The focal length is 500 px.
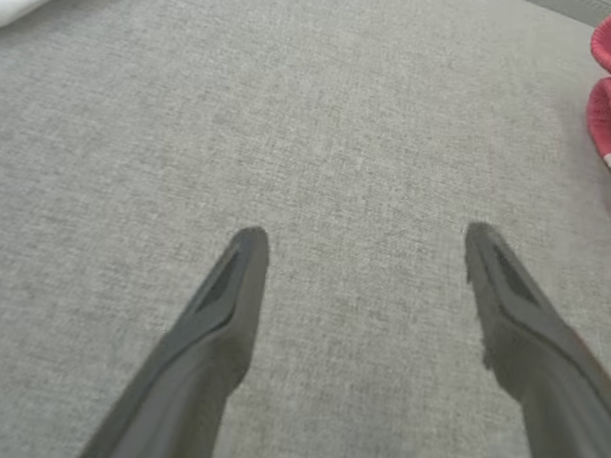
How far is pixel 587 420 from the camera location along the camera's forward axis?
62mm

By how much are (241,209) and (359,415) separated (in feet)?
0.21

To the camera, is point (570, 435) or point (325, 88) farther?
point (325, 88)

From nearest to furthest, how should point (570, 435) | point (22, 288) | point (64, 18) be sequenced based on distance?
point (570, 435) → point (22, 288) → point (64, 18)

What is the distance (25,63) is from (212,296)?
123mm

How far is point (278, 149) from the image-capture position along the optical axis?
16.3 centimetres

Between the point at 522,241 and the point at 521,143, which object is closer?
the point at 522,241

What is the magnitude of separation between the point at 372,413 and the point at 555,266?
0.08 m

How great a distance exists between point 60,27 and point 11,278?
0.10m

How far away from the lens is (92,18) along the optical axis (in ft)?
0.60

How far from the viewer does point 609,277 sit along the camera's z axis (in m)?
0.16

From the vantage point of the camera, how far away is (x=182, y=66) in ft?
0.58

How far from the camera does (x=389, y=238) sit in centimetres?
15.1

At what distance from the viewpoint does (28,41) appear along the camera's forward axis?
0.553 ft

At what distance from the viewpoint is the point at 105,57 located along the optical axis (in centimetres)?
17.1

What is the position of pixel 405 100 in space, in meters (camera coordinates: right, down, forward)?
(0.039, -0.050, 0.191)

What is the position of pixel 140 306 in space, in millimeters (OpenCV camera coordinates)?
(-39, 18, 127)

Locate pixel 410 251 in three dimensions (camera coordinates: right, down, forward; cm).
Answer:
(3.2, 0.7, 15.0)

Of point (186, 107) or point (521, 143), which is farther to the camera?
point (521, 143)

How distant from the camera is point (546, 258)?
15.9 centimetres

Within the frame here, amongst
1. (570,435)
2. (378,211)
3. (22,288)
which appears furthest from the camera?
(378,211)

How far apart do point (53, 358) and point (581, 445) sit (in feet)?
0.35
